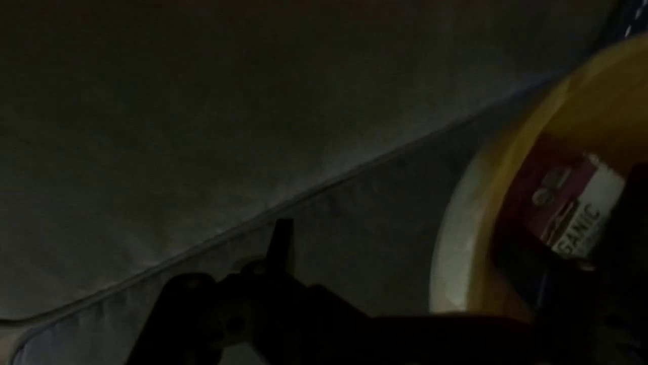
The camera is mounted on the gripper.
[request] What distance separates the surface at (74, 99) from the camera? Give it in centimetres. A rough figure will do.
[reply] 20 cm
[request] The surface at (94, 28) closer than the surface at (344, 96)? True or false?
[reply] True
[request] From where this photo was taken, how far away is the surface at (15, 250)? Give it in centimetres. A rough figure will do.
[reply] 21 cm
